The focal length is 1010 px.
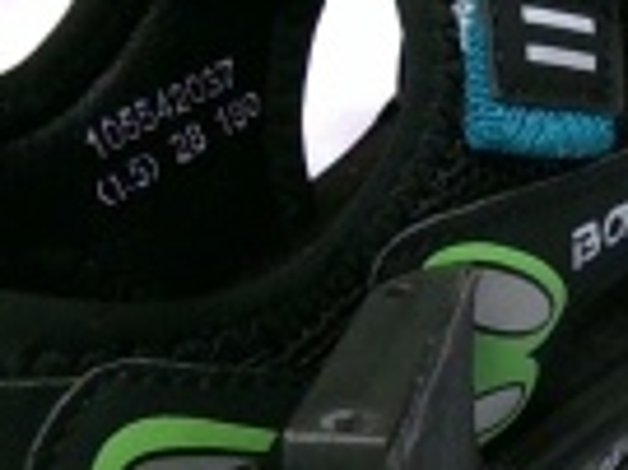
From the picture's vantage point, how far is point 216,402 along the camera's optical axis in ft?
0.255

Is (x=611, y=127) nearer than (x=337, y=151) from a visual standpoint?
Yes

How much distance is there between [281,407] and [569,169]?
0.032 metres

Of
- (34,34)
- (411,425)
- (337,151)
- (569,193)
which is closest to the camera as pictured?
(411,425)

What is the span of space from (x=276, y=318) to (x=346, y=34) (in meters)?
0.161

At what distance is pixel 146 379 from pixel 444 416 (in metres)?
0.021

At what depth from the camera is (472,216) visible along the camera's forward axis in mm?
85

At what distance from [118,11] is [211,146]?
0.022m

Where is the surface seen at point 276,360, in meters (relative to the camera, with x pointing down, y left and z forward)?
(0.010, 0.002, 0.080)

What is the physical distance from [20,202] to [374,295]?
4.4 cm

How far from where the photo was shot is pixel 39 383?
2.84 inches

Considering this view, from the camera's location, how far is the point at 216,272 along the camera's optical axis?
5.38 inches

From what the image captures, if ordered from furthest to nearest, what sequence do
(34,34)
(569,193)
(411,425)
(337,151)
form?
(34,34)
(337,151)
(569,193)
(411,425)

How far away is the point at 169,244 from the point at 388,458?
0.068 m

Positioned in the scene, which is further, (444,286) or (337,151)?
(337,151)

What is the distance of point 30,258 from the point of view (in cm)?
11.2

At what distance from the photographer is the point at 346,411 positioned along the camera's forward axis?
0.223 ft

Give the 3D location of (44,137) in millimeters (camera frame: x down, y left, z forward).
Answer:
(-10, 26, 112)

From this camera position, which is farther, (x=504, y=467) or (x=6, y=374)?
(x=504, y=467)

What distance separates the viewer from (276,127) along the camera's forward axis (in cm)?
13.6

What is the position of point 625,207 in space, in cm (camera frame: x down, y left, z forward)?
(-0.3, -2.9, 9.2)

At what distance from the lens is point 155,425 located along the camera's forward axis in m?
0.076

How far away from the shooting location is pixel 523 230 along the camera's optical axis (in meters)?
0.087
